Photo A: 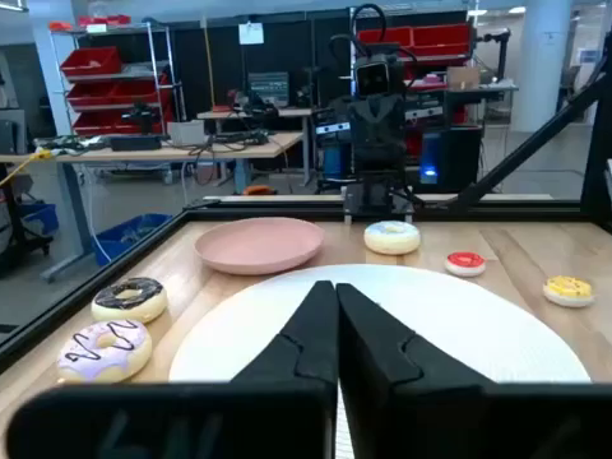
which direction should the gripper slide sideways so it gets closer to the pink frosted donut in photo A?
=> left
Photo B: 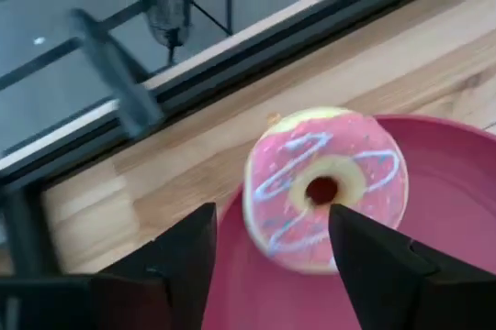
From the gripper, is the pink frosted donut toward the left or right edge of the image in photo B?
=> right
